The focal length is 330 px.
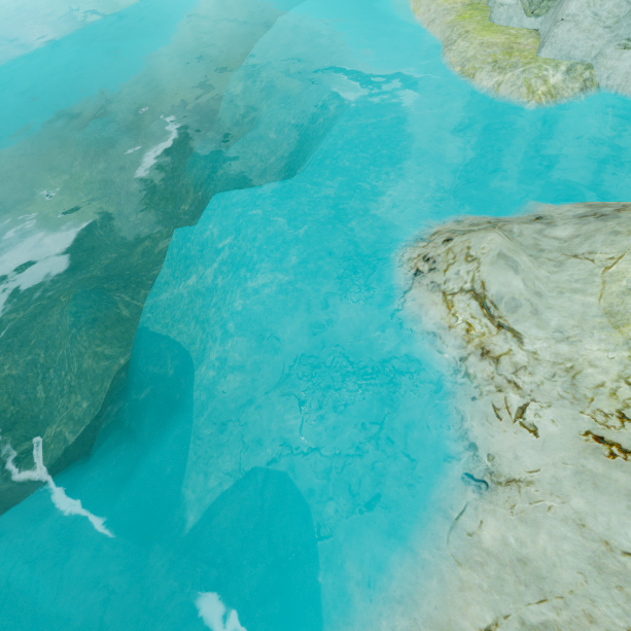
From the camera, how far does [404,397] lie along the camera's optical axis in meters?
5.04

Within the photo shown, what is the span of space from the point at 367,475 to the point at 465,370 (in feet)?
6.70

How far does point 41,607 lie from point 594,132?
14.6 meters

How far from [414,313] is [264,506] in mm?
3729

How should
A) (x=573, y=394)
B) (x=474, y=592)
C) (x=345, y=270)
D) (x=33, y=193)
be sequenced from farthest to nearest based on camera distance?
(x=33, y=193), (x=345, y=270), (x=573, y=394), (x=474, y=592)

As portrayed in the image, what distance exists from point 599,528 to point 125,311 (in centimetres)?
1344

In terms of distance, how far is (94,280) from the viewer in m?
13.5

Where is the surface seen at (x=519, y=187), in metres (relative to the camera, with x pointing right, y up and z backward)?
(4.57, 2.87, -7.33)

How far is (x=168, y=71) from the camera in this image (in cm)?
2174

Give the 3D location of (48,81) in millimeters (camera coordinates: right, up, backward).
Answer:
(-16685, 14642, -20543)

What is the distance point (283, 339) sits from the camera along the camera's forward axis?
602cm

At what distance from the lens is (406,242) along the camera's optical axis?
6389 mm

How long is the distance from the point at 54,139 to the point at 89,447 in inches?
765

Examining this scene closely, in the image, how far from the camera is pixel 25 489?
9.92 meters

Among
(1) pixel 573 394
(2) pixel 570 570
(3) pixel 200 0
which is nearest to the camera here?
(2) pixel 570 570

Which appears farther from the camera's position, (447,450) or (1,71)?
(1,71)

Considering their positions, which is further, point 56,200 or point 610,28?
point 56,200

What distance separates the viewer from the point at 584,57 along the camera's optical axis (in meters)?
8.63

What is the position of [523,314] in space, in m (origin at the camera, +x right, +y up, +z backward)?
(3.01, 0.02, -4.75)

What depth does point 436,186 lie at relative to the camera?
7.63 m

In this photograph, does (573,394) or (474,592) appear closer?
(474,592)

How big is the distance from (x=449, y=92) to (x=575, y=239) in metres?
7.32

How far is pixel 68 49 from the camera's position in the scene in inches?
851
